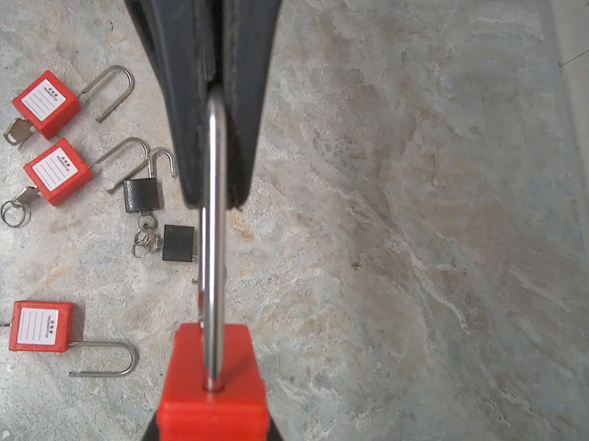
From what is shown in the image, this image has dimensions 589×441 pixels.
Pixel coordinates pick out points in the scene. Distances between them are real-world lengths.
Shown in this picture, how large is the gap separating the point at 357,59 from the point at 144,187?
10.91 inches

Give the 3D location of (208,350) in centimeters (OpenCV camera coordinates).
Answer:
(-1.7, 2.3, 6.3)

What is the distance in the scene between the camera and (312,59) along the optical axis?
0.405m

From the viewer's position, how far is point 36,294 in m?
0.262

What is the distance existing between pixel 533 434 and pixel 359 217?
0.870 feet

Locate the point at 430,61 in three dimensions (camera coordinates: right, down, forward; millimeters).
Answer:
(146, -170, 459)

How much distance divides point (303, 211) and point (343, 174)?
0.195ft

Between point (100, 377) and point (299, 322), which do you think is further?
point (299, 322)

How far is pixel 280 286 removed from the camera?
1.137ft

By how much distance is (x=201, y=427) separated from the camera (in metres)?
0.059

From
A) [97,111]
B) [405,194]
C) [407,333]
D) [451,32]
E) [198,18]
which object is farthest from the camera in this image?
[451,32]

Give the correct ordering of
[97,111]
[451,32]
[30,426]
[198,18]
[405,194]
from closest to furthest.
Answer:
1. [198,18]
2. [30,426]
3. [97,111]
4. [405,194]
5. [451,32]

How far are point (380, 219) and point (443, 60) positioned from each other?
0.202 m

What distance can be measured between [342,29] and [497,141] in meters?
0.212

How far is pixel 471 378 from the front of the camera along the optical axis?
0.404 metres

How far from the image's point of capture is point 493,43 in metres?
0.494

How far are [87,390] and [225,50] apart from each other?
0.313 m

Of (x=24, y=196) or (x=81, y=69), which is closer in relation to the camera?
(x=24, y=196)

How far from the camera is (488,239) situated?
1.449 feet

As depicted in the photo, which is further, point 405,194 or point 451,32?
point 451,32

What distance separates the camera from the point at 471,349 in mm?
410

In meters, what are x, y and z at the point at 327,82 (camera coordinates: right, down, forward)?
(0.030, -0.141, 0.406)

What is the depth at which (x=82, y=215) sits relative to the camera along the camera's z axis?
28.8 cm
